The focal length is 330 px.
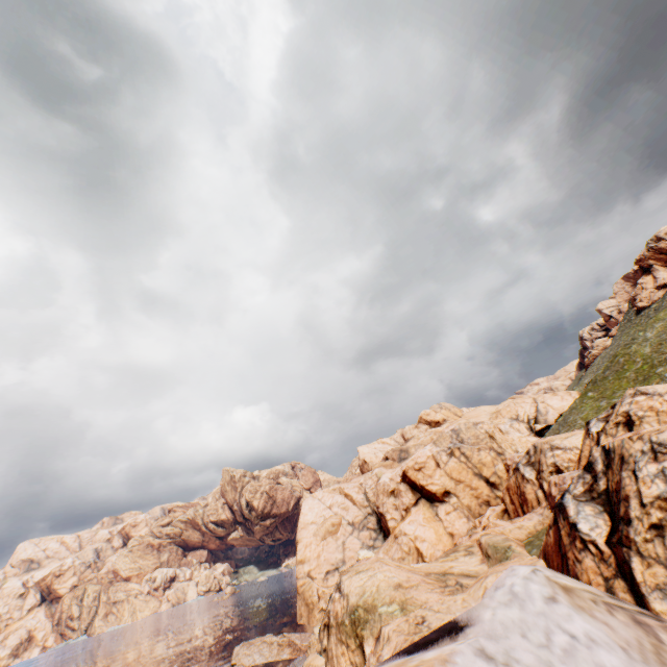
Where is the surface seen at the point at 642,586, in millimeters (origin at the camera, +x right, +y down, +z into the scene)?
(10713, 8762, 11562)

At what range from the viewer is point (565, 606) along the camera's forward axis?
16.2 ft

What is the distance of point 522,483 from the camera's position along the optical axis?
136 ft

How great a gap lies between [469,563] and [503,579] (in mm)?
31277

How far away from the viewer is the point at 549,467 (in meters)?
38.4

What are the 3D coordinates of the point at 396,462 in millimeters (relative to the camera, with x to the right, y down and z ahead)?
(14333, 29259, 75812)

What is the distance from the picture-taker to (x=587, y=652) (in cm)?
425

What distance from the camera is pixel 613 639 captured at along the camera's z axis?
177 inches

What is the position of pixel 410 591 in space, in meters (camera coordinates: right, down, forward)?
(5.72, 19.26, 24.91)

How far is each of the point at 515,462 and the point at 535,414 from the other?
1304 inches

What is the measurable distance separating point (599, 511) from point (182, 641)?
8695 cm

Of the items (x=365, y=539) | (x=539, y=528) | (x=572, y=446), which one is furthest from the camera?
(x=365, y=539)

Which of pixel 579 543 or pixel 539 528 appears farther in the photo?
pixel 539 528

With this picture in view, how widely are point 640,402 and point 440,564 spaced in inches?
866

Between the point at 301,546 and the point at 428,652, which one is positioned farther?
the point at 301,546

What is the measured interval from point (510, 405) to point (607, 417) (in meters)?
49.2

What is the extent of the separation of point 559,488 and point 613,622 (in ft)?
61.3

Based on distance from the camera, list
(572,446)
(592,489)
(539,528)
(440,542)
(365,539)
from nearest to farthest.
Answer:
(592,489) → (539,528) → (572,446) → (440,542) → (365,539)

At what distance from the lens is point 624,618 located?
4.93 m

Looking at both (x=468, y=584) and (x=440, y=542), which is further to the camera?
(x=440, y=542)

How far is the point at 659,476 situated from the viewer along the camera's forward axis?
40.9 ft

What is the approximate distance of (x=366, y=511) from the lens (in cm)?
6900

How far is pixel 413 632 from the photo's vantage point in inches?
642
